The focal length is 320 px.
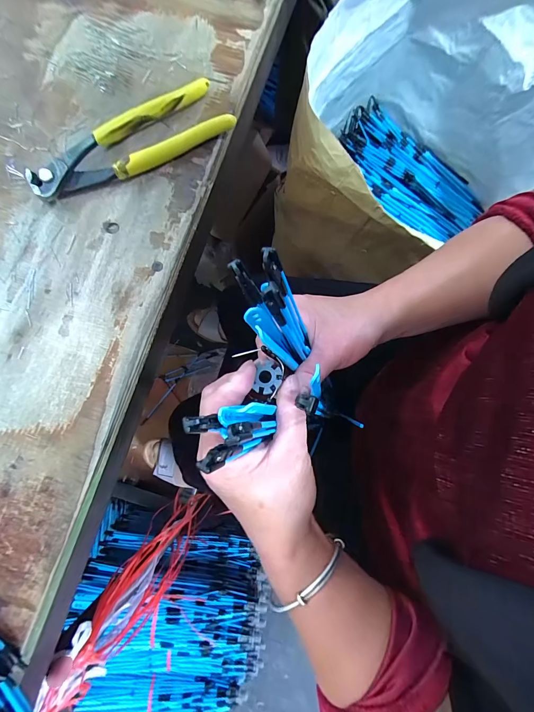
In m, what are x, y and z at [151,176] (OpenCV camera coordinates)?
(-0.094, -0.147, 0.266)

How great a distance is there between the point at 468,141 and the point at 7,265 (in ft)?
2.322

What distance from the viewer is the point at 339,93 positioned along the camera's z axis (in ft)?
1.657

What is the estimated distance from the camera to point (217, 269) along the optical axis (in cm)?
87.5

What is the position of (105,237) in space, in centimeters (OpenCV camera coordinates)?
(-12.7, -9.3, 25.6)

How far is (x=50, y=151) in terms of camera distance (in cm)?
27.0

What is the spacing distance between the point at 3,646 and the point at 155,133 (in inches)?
14.90

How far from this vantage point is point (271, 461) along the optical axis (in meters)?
0.190

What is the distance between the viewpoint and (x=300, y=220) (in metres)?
0.493

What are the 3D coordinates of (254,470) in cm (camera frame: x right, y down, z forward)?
(-0.8, 6.6, 18.8)

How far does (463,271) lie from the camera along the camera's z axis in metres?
0.258

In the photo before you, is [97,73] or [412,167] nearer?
[97,73]

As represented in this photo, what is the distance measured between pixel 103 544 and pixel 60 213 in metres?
0.632

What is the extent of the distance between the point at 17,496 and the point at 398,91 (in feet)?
2.529

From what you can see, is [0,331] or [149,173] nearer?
[0,331]

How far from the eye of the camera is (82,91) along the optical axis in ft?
0.934

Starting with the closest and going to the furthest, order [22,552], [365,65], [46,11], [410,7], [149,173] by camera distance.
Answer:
[22,552]
[149,173]
[46,11]
[410,7]
[365,65]

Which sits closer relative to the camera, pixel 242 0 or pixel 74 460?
pixel 74 460

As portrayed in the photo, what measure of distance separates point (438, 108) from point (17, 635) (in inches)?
32.45

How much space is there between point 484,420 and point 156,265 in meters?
0.245

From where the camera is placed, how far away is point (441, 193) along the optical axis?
0.606 meters

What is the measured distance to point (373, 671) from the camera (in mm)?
189

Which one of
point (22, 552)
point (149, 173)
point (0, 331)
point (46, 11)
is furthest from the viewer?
point (46, 11)
